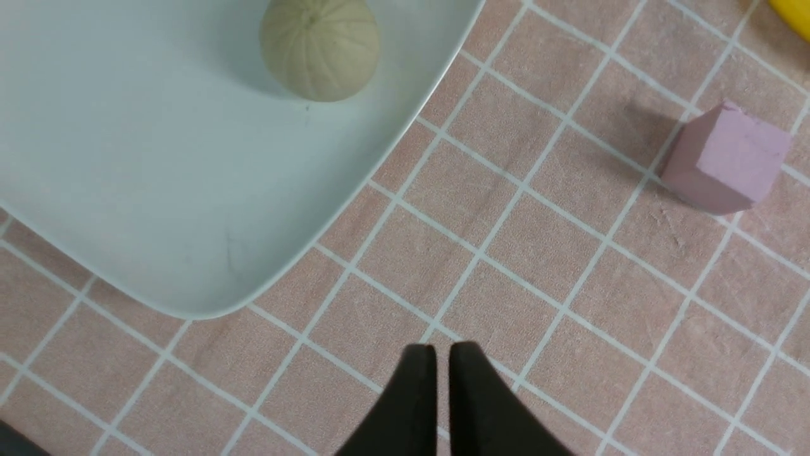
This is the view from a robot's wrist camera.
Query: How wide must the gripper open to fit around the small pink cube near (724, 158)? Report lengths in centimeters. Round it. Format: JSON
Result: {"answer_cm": 5}
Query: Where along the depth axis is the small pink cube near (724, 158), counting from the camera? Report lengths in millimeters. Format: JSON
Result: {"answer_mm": 254}
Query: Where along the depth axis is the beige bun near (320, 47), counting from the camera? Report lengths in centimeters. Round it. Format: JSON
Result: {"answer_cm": 24}
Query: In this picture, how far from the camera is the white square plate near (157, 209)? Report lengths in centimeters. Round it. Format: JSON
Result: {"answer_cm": 27}
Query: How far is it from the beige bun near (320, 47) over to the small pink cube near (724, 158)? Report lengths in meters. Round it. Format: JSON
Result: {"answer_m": 0.18}
